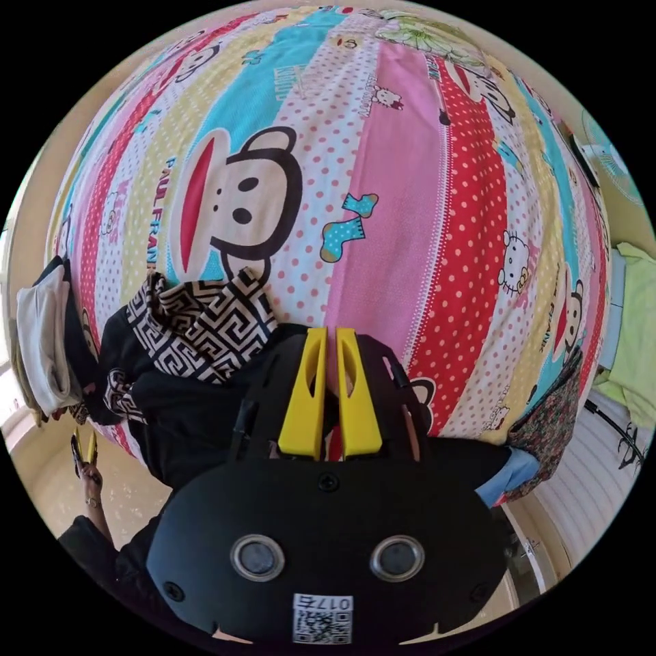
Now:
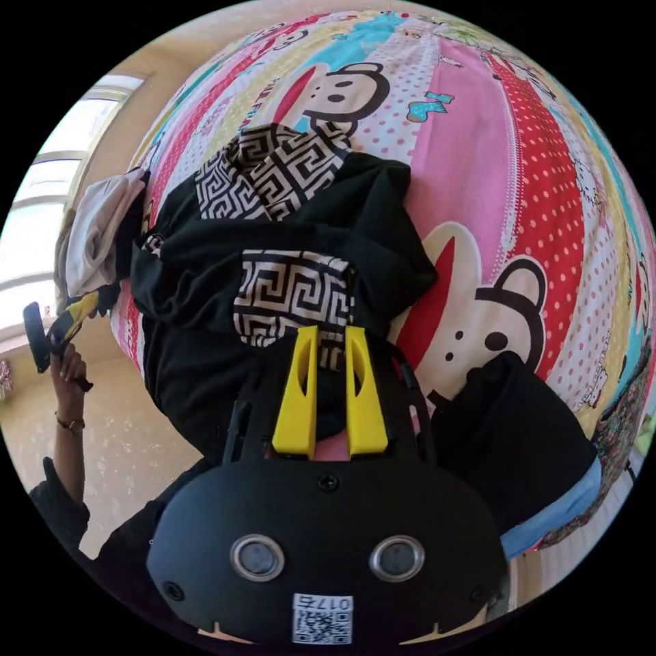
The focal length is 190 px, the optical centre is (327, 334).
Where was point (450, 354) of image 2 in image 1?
hidden
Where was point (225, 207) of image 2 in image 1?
[175, 362]
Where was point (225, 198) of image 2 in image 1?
[170, 352]
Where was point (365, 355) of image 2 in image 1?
moved
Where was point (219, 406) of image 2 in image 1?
hidden
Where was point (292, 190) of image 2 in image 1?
[230, 350]
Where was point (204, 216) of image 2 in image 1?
[158, 366]
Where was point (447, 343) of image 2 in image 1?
hidden
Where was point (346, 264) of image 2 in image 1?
hidden
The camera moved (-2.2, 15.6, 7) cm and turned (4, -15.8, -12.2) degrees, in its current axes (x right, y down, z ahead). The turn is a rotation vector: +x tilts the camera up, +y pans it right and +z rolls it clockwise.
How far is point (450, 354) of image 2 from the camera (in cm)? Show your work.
Match in image 1: hidden, so can't triangulate
Estimated depth ≈ 13.3 cm
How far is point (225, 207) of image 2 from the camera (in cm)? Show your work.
Match in image 1: (175, 362)
Lens distortion: too large to triangulate
Estimated depth ≈ 16.7 cm
